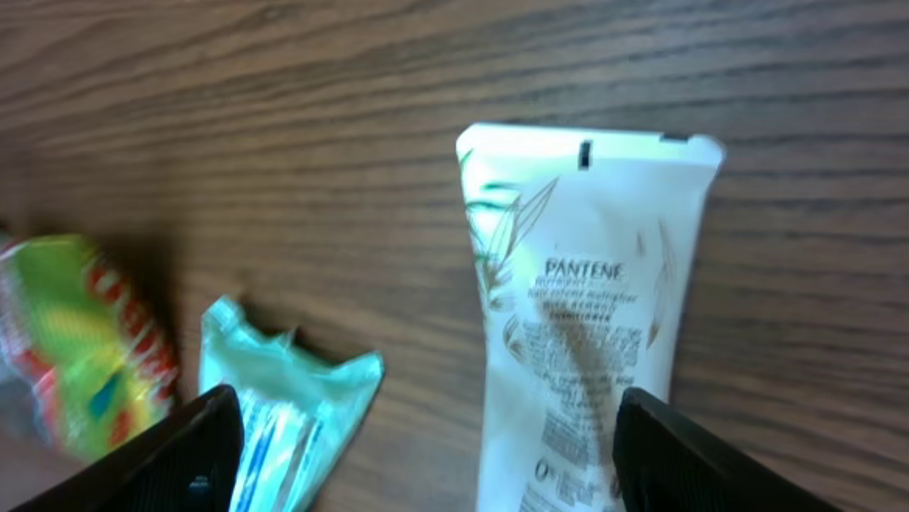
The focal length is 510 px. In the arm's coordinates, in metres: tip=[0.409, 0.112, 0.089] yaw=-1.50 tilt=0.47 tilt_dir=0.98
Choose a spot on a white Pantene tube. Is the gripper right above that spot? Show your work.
White Pantene tube: at (582, 198)
Going straight down, the gripper lands at: (503, 318)
Offset right in the image ≈ 0.021 m
Offset up in the image ≈ 0.037 m
Image right, in the arm's axes = (cos(yaw), sin(yaw)) = (cos(-1.50), sin(-1.50)) = (0.071, -0.997)
Image up, in the arm's axes = (-sin(yaw), cos(yaw)) = (0.997, 0.071)
Move = offset right × image right + offset up × image up = 0.021 × (0.071, -0.997) + 0.037 × (0.997, 0.071) = (0.038, -0.018) m
New position = tip + move = (0.409, 0.112) + (0.038, -0.018) = (0.447, 0.094) m
Length of the move = √(0.038² + (-0.018)²) = 0.042 m
Lined up (within 0.02 m)? 0.042 ≥ 0.02, so no
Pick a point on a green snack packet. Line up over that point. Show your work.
Green snack packet: at (307, 397)
Going straight down, the gripper lands at: (503, 318)
Offset right in the image ≈ -0.080 m
Offset up in the image ≈ -0.046 m
Image right, in the arm's axes = (cos(yaw), sin(yaw)) = (cos(-1.50), sin(-1.50)) = (0.071, -0.997)
Image up, in the arm's axes = (-sin(yaw), cos(yaw)) = (0.997, 0.071)
Move = offset right × image right + offset up × image up = -0.080 × (0.071, -0.997) + (-0.046) × (0.997, 0.071) = (-0.052, 0.076) m
New position = tip + move = (0.409, 0.112) + (-0.052, 0.076) = (0.357, 0.188) m
Length of the move = √((-0.052)² + 0.076²) = 0.092 m
Lined up before moving (within 0.02 m)? 0.092 ≥ 0.02, so no
